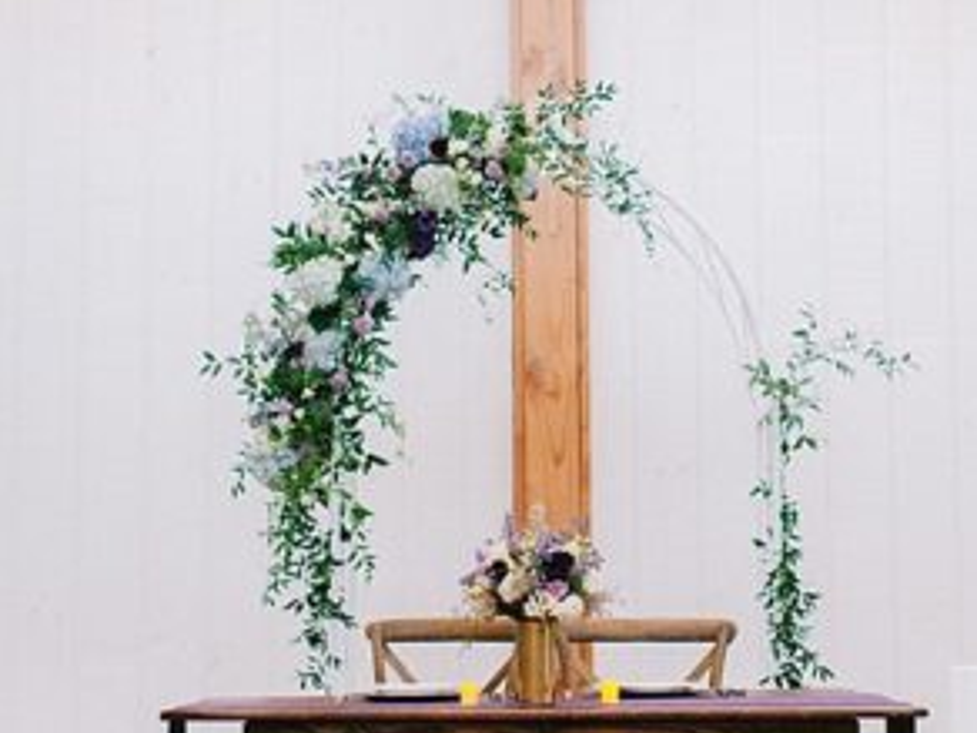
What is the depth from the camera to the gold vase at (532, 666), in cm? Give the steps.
Edges: (541, 619), (533, 703)
Actual size parallel to the image plane ~ 16.6 cm
Size in pixels = sqrt((541 - 533)**2 + (703 - 619)**2) = 84 px
Focal length ~ 2220 px
Depth = focal length * actual size / size in pixels = 2220 * 16.6 / 84 = 438.7 cm
